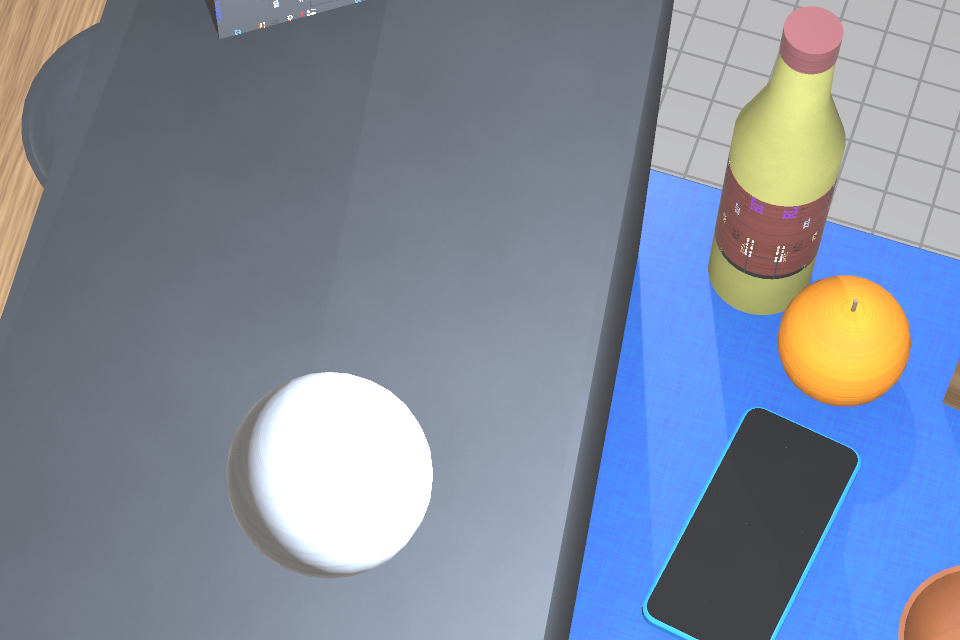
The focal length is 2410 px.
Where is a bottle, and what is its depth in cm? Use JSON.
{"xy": [781, 172], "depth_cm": 126.8}
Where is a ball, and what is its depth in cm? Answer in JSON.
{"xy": [329, 475], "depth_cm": 79.8}
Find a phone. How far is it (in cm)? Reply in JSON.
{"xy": [752, 532], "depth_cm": 131.1}
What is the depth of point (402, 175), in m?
0.940
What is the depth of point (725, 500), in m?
1.320
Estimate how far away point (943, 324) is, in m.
1.389
